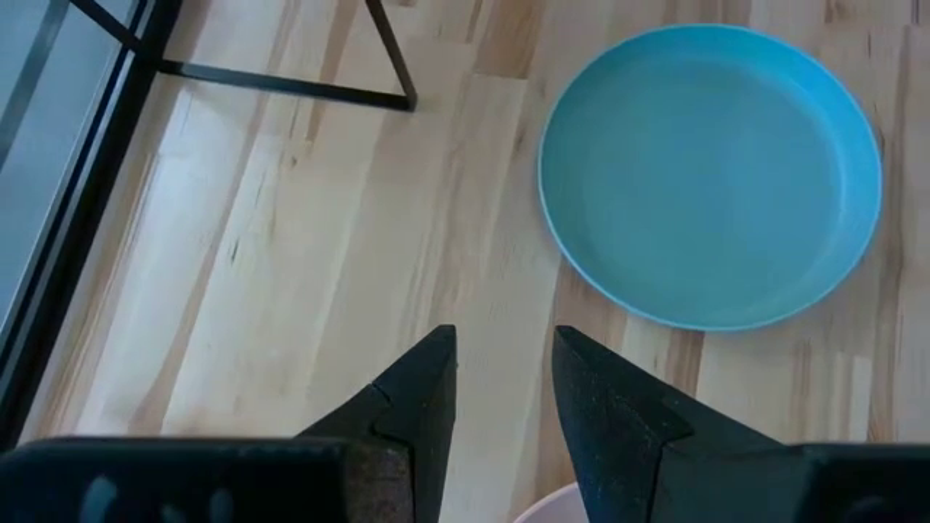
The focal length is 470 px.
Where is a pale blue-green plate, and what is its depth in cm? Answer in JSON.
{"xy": [712, 161], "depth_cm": 28.8}
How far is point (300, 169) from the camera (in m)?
0.322
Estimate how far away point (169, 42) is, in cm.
35.6
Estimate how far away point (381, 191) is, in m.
0.312
